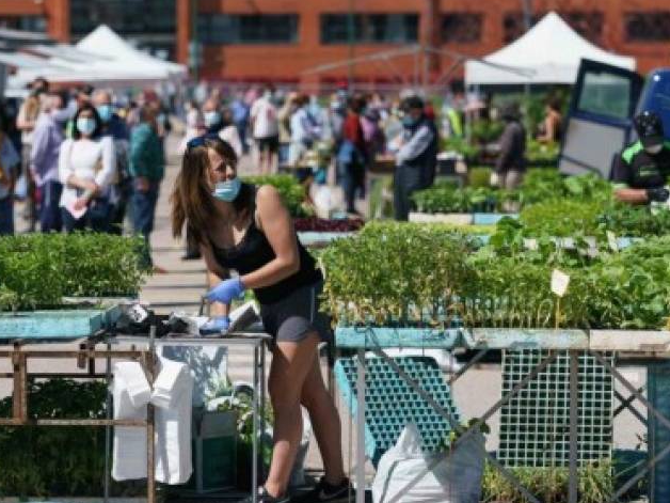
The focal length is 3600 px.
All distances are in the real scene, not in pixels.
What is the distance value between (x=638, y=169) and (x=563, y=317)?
485 inches

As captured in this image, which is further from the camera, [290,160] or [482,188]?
[290,160]

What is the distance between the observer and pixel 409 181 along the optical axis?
124 ft

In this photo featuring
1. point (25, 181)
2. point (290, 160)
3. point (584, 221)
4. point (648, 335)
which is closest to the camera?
point (648, 335)

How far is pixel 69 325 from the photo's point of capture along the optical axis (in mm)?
15501

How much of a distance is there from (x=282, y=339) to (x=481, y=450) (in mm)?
1031

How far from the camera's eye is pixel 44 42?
75.4 metres

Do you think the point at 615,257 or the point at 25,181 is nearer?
the point at 615,257

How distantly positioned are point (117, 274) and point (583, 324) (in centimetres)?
272

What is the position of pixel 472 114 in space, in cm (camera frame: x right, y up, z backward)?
(279, 278, -7327)

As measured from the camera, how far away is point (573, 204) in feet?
77.9

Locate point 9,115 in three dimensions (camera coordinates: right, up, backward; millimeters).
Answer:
(-4373, 1818, -48289)

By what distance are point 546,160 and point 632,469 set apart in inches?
1319

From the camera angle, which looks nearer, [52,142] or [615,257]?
[615,257]

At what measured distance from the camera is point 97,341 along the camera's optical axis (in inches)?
627

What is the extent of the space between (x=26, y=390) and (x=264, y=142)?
4797 cm

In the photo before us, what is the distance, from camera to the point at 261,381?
16590mm

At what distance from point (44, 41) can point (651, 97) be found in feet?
119

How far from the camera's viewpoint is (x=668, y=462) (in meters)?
16.4

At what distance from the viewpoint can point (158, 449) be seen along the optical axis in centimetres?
1578

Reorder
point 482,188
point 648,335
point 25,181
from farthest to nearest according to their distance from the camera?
point 25,181 > point 482,188 > point 648,335

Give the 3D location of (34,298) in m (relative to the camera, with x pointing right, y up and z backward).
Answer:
(-1.37, -0.21, -16.37)

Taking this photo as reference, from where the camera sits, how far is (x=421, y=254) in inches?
609
